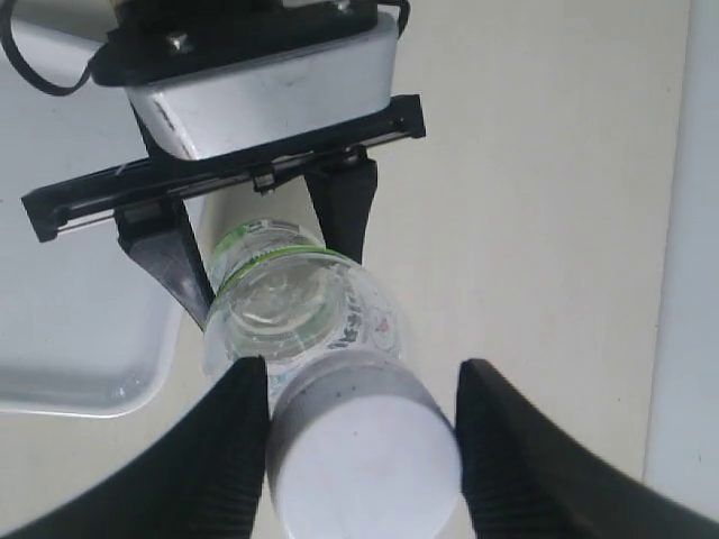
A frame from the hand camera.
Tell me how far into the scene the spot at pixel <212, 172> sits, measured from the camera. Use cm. 21.0 centimetres
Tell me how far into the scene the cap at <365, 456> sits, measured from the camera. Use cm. 9.8 centimetres
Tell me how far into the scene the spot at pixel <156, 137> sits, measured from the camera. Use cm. 15.2 centimetres
